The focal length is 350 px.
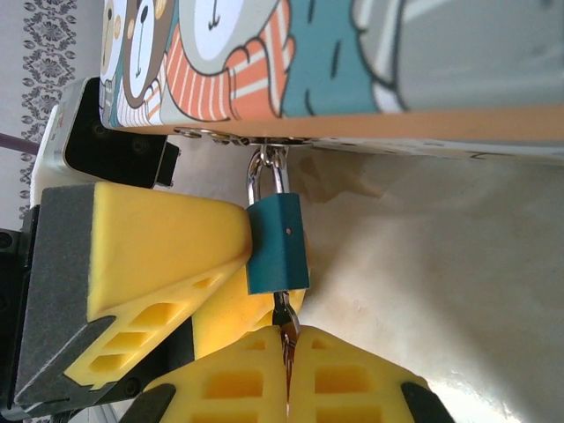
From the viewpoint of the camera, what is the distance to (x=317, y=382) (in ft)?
0.230

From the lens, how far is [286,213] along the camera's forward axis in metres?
0.088

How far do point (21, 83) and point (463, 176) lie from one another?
67.5cm

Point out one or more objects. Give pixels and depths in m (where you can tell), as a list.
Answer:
- thin silvery key (284, 324): 0.089 m
- padlock (276, 245): 0.087 m
- metal hasp (264, 139)

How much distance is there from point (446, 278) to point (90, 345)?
0.307ft

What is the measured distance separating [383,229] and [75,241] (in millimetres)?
90

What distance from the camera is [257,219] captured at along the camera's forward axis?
0.301 ft

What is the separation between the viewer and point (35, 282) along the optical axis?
3.53 inches

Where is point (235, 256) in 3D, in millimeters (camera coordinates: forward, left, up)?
(83, 11, -10)

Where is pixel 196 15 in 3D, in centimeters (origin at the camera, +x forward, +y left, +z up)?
(6.2, 1.6, 3.6)

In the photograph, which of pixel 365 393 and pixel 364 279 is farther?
pixel 364 279

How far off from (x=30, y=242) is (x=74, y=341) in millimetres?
59

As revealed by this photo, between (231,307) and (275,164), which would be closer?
(275,164)

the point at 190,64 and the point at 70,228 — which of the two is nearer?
the point at 190,64

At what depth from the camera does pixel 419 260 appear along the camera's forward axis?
10.5cm

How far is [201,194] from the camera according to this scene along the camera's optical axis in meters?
0.235

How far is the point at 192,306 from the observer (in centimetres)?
8.9

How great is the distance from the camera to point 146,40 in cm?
8.6
